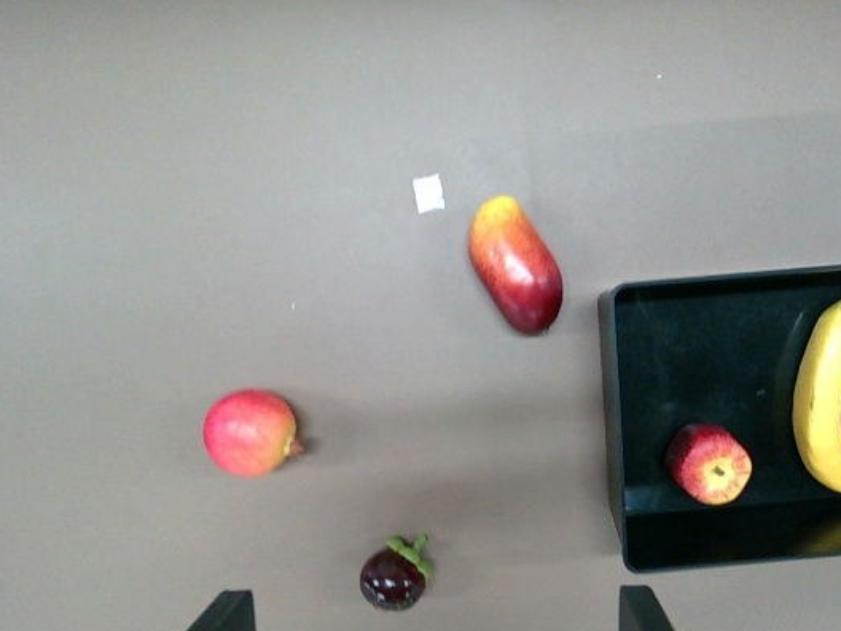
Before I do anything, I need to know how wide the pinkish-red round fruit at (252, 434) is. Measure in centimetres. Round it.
8
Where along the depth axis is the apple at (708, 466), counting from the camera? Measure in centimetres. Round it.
54
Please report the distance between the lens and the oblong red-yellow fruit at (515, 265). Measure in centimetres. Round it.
52
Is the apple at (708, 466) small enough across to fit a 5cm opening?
No.
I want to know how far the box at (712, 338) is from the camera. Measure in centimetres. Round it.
58
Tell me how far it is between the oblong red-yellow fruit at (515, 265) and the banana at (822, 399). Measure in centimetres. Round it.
31
